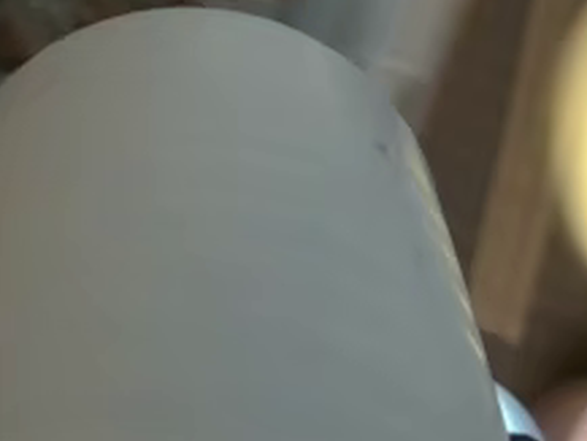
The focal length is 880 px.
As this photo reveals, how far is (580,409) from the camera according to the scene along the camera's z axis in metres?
0.454

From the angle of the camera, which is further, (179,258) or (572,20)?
(572,20)

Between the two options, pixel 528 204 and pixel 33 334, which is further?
pixel 528 204

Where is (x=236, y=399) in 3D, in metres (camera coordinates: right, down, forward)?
(-0.005, 0.015, 0.072)

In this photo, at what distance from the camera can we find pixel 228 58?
0.342ft

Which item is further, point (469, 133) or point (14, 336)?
point (469, 133)

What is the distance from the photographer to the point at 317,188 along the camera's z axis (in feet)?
0.308

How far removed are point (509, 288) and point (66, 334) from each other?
14.89 inches

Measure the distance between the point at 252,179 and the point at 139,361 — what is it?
0.082 feet

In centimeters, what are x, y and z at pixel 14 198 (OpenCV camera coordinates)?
(-3.0, -0.2, 9.1)

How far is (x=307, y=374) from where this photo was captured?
76mm

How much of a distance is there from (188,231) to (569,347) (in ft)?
1.303

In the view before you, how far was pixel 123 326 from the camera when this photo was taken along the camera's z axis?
0.076 m

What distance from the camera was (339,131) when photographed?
10.3cm

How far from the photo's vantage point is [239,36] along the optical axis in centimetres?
10.8

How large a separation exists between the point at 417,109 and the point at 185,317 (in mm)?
343

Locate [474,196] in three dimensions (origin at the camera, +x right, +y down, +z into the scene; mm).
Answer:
(82, -12, 425)

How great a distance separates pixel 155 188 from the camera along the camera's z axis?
88 millimetres

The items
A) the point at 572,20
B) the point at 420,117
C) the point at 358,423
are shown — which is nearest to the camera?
the point at 358,423

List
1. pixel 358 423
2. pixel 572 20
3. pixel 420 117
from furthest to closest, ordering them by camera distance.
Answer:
1. pixel 572 20
2. pixel 420 117
3. pixel 358 423

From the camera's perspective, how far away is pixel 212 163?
0.298 ft

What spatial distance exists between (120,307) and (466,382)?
0.035 m
